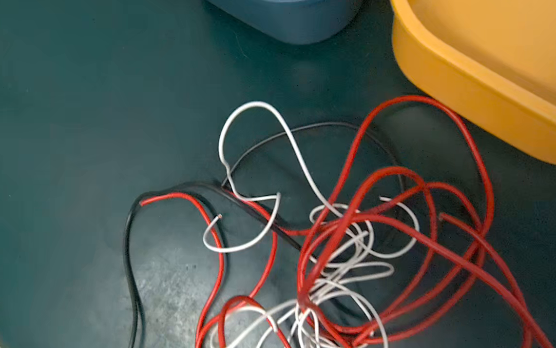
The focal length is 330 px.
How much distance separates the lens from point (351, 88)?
23.0 centimetres

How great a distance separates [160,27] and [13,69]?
0.15 metres

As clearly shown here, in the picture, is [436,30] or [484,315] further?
[436,30]

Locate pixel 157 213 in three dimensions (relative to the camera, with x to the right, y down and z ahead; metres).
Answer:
(-0.090, 0.028, 0.237)

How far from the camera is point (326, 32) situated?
0.718 ft

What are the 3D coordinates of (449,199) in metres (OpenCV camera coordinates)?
(0.103, 0.015, 0.208)

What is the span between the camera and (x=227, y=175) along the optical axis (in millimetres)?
231

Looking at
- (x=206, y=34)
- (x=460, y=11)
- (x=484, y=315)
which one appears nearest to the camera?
(x=484, y=315)

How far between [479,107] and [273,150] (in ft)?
0.39

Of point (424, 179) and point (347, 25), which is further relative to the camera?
point (347, 25)

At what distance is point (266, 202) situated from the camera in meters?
0.23

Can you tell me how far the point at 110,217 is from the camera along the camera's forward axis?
24.2 centimetres

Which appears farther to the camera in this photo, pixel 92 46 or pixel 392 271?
pixel 92 46

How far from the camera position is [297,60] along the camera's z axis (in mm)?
240

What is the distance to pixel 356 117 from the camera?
22.6 cm

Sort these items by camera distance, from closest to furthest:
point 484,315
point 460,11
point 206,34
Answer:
1. point 484,315
2. point 460,11
3. point 206,34

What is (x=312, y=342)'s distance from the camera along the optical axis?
0.662 ft

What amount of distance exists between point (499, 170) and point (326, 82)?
4.59 inches

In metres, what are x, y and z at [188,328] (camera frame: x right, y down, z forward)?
(-0.062, 0.100, 0.219)

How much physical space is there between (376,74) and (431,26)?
0.04 metres

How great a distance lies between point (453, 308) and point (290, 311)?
0.310ft

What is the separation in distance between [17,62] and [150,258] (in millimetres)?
217

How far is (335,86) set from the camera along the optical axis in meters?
0.23
